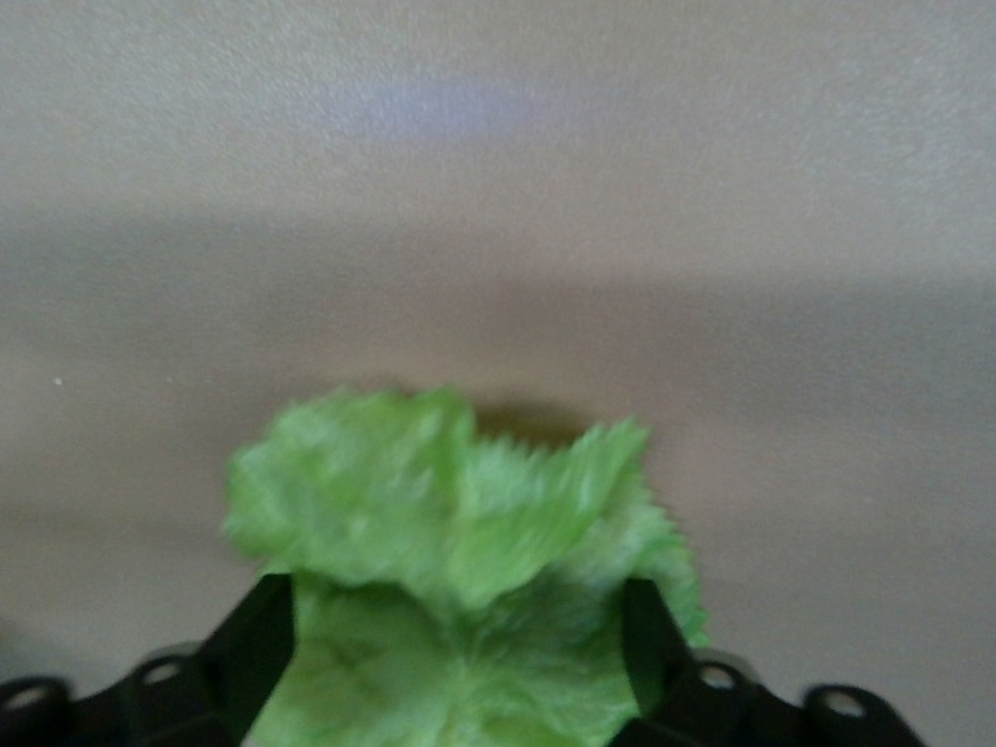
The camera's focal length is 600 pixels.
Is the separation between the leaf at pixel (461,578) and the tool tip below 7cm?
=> yes
